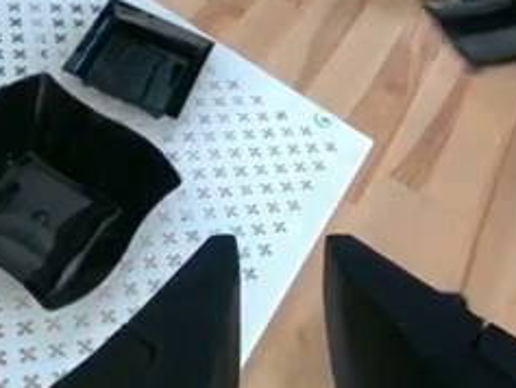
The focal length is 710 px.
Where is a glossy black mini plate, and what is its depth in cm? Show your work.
Pixel: (138, 59)
Opposite edges: (85, 34), (193, 82)
Apparent size = sqrt((193 - 85)^2 + (82 - 34)^2) = 118 px
Real size: about 6.1 cm
Distance = focal length * real size / apparent size = 710 * 6.1 / 118 = 36.7 cm
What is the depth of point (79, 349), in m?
0.286
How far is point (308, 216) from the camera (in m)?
0.357
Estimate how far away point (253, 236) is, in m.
0.341
